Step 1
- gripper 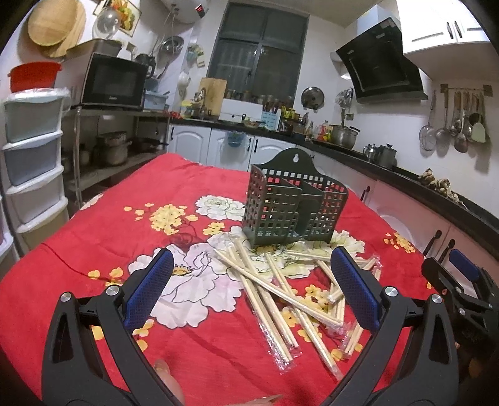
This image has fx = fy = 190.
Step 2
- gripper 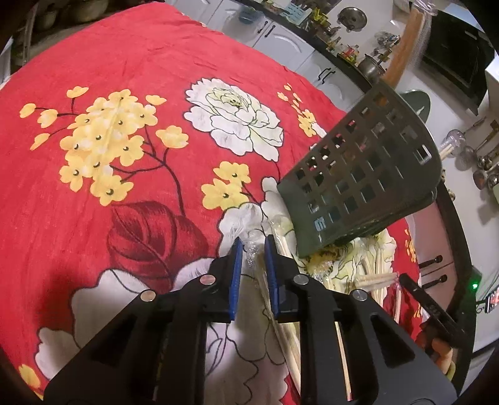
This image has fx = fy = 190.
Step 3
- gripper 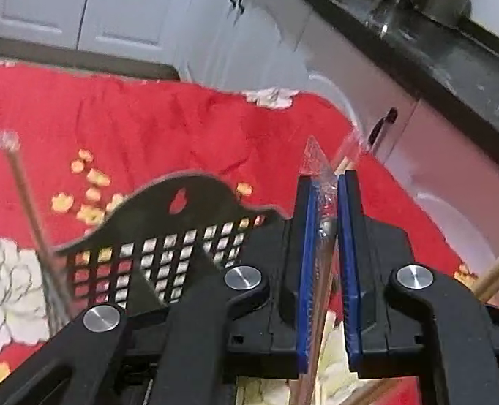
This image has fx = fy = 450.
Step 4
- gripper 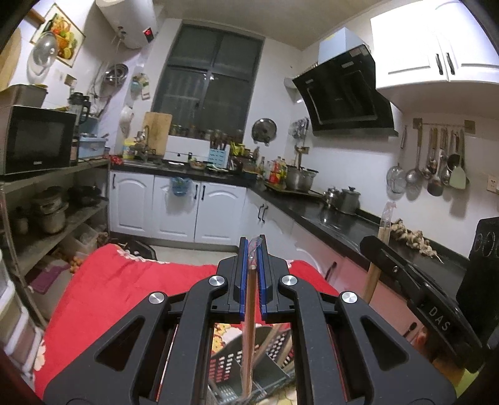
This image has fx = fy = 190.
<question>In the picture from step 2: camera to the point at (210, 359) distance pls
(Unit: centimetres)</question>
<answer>6.9</answer>
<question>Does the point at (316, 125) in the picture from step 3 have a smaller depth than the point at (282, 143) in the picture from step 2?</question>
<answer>Nope</answer>
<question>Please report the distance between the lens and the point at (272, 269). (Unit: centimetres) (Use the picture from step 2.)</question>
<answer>8.7</answer>
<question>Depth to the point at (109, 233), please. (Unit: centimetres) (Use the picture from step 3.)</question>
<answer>25.0</answer>
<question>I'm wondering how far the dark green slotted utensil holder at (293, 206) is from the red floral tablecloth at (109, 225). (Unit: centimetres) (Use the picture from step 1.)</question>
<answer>31.1</answer>
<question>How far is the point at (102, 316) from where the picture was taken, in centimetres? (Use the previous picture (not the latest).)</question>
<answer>8.1</answer>
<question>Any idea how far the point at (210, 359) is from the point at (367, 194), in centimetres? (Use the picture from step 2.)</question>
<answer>12.7</answer>
